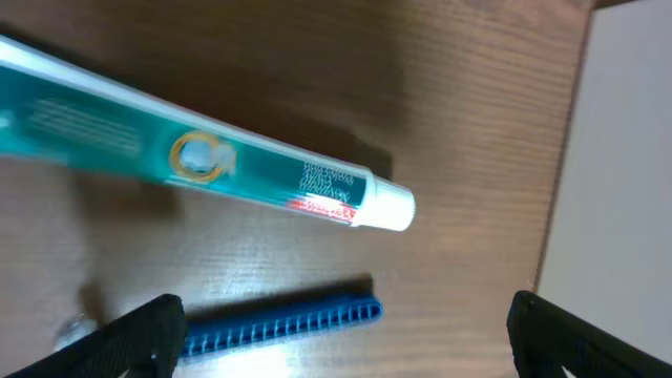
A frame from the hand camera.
Input: How far must the fingertips go to be at the toothpaste tube located at (82, 122)?
(a) 14.8 cm
(b) 8.7 cm
Output: b
